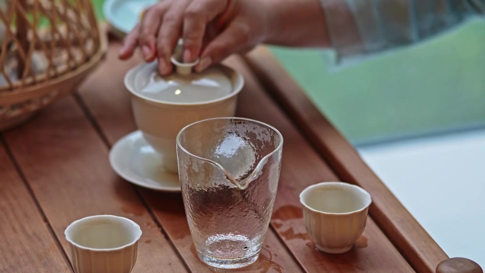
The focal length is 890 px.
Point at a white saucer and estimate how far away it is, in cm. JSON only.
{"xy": [141, 164], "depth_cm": 77.6}
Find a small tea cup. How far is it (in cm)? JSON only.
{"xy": [334, 214], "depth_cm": 65.0}
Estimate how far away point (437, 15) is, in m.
0.936
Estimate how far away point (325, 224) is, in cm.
65.6
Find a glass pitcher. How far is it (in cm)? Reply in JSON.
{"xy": [229, 186], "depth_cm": 62.0}
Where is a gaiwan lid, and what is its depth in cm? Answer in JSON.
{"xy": [182, 83], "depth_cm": 75.1}
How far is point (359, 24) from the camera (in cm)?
92.5
